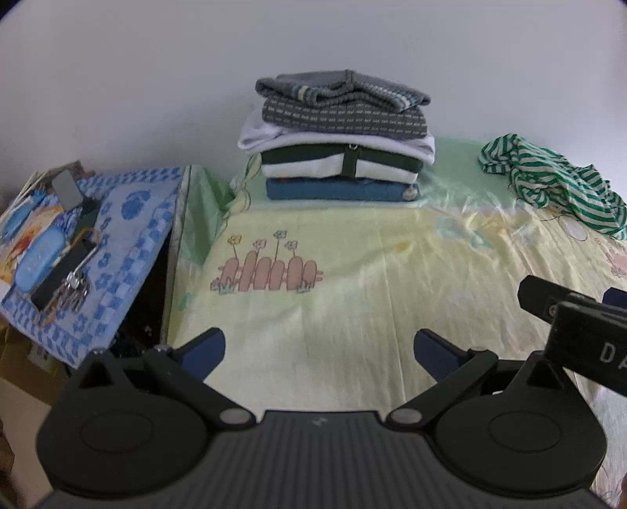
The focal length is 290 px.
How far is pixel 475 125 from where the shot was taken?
1.712 ft

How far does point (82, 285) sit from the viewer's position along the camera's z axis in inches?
14.05

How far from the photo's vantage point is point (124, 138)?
582 millimetres

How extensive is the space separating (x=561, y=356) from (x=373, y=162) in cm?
34.1

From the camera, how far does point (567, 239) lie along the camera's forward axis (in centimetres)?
37.4

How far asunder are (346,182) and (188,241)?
1.002ft

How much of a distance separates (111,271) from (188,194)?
213 millimetres

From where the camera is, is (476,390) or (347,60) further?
(347,60)

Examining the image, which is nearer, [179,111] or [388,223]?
[388,223]

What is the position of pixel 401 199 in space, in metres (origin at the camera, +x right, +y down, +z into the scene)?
(0.118, -0.093, 0.423)

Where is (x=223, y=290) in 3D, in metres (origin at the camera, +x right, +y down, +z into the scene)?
(-0.119, 0.036, 0.336)

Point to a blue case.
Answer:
[39,258]

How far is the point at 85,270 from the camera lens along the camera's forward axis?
1.255 ft

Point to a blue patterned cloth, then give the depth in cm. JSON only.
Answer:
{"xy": [118, 250], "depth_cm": 40.8}

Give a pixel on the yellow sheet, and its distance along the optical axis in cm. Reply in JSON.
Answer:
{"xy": [352, 297], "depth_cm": 32.5}

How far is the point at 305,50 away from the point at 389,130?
27.4 cm

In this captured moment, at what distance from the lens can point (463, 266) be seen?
13.68 inches

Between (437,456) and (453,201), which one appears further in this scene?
(453,201)

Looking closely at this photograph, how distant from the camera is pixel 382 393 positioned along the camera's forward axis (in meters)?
0.25

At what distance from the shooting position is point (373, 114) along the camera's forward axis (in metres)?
0.33
